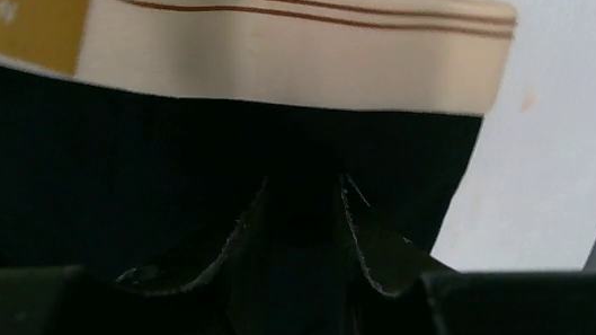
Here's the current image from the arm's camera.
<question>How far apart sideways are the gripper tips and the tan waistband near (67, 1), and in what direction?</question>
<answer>2.3 in left</answer>
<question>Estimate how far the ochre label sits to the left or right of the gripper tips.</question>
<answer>2.7 in left</answer>
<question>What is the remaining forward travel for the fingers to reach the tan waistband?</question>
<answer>0.5 in</answer>
